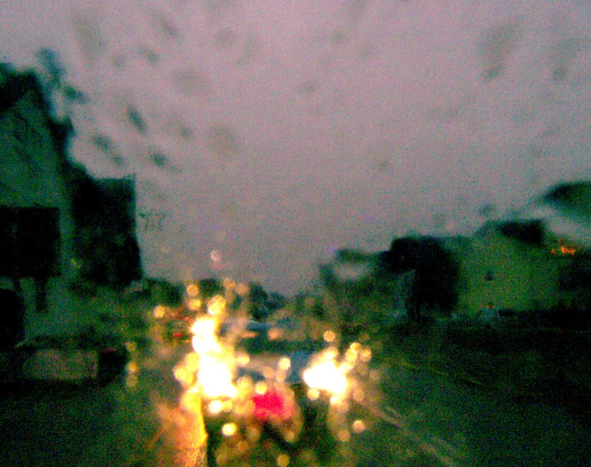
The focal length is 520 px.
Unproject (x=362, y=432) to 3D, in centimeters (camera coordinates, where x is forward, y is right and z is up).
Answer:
(716, 99, -286)

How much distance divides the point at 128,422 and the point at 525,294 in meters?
39.2

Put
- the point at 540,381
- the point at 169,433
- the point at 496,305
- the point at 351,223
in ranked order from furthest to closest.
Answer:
the point at 351,223 > the point at 496,305 > the point at 540,381 > the point at 169,433

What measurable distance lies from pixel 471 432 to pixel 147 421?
5.16m

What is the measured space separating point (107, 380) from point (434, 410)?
913cm

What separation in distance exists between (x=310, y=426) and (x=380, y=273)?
6609cm

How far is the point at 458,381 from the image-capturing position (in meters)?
12.5

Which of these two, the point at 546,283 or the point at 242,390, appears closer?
the point at 242,390

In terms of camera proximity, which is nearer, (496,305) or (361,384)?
(361,384)

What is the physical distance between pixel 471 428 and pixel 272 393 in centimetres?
325

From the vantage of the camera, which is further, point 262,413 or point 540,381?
point 540,381

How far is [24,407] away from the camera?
920 cm

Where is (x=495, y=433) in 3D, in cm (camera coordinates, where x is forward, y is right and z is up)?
(696, 282, -279)

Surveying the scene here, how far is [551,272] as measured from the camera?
40.2m

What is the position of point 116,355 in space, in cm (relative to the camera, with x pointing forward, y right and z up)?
(1905, -676, -463)

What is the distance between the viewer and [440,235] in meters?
64.1

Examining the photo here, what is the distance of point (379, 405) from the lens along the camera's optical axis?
30.0 ft

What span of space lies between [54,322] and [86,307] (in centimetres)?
1125

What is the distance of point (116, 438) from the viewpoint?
7.09 metres

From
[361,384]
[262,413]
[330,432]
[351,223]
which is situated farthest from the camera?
[351,223]

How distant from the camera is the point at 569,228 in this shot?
1647 inches

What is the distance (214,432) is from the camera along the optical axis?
600 cm

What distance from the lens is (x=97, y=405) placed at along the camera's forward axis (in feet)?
31.9
